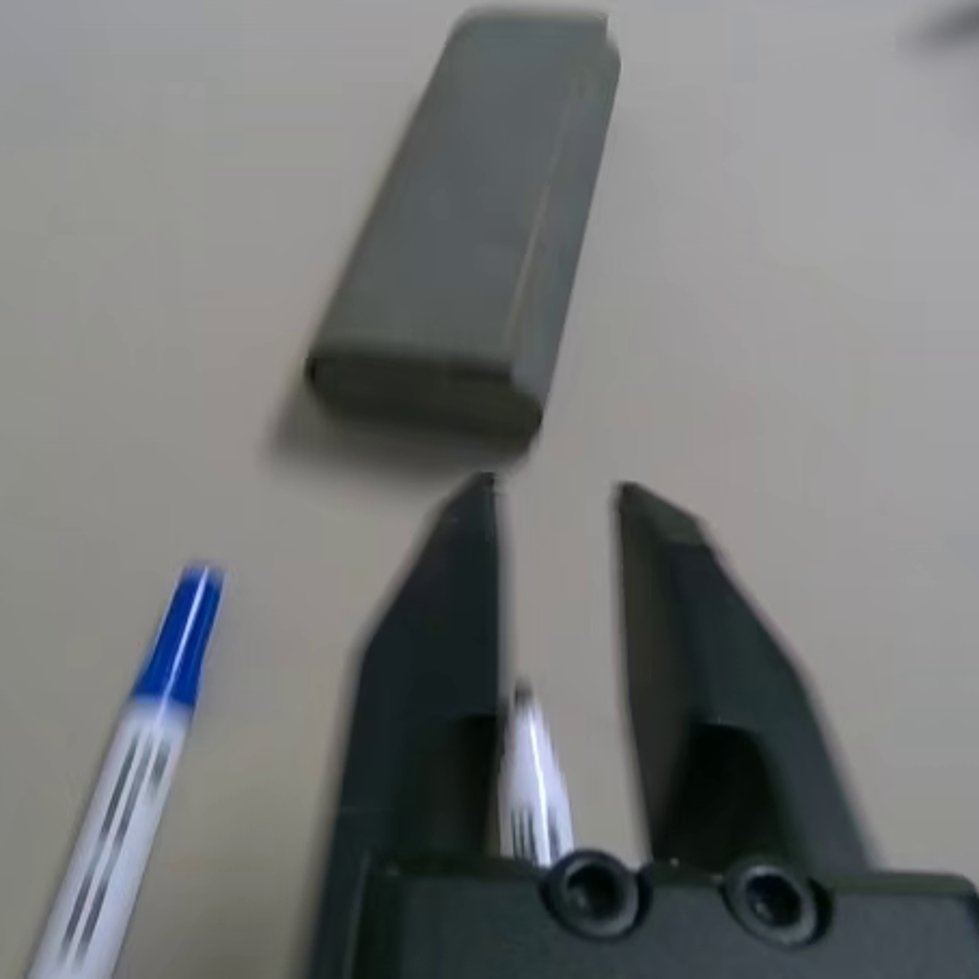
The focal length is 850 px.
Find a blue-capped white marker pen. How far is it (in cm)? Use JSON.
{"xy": [139, 768], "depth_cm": 17.6}
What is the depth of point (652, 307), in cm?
24.5
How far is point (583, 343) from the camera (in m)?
0.24
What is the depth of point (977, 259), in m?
0.25
